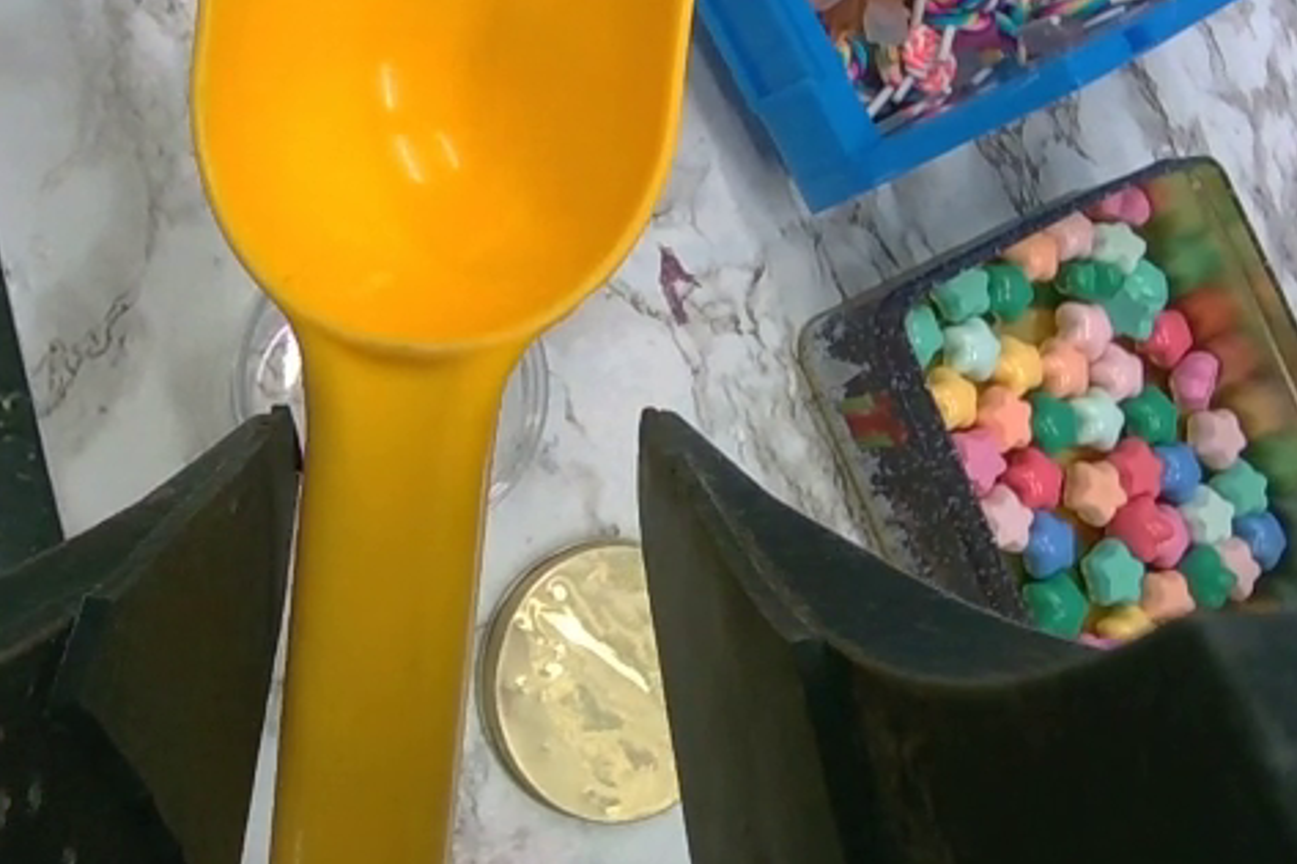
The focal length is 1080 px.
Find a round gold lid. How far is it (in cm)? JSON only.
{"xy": [571, 700], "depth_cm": 32.4}
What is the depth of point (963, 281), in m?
0.39
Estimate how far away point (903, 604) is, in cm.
8.1
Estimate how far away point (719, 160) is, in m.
0.39
